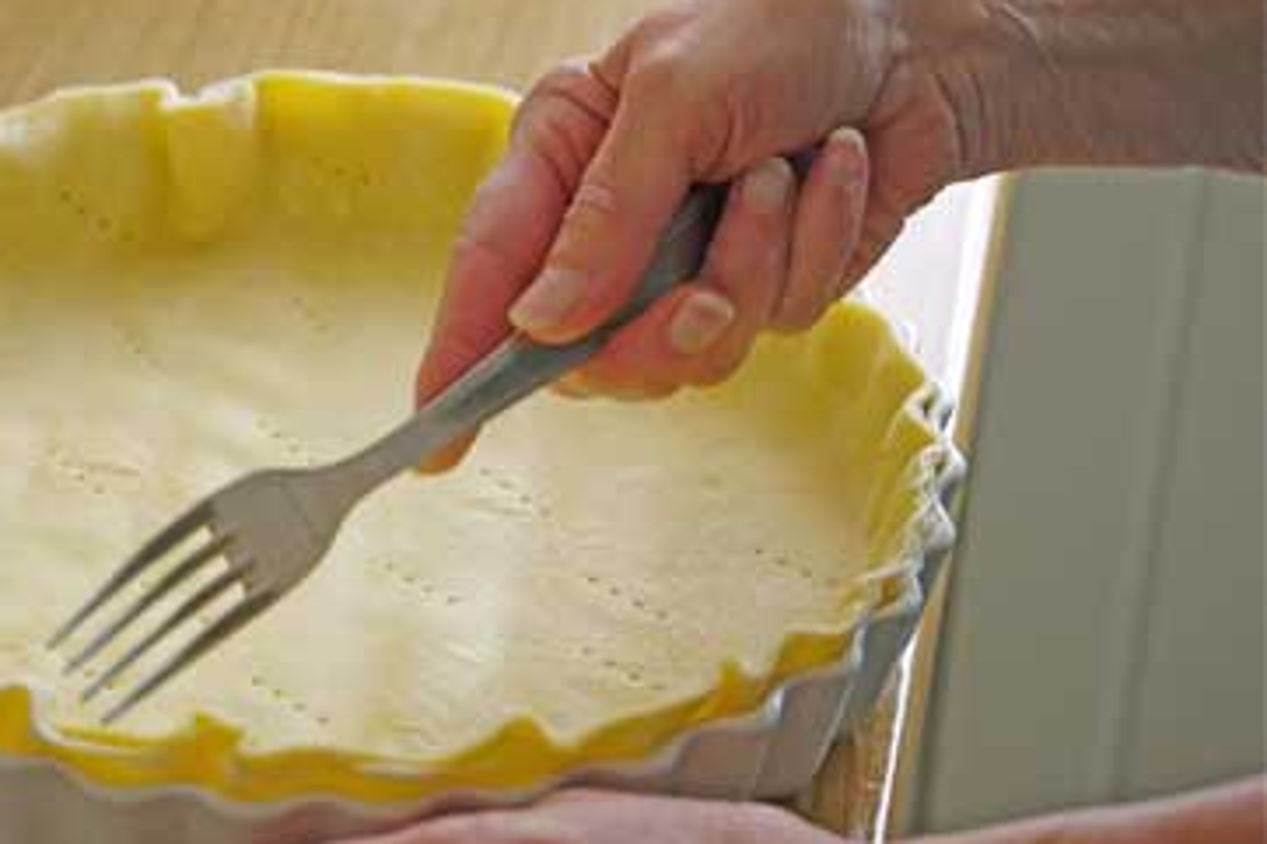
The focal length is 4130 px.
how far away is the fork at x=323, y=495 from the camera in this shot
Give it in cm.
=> 87.5
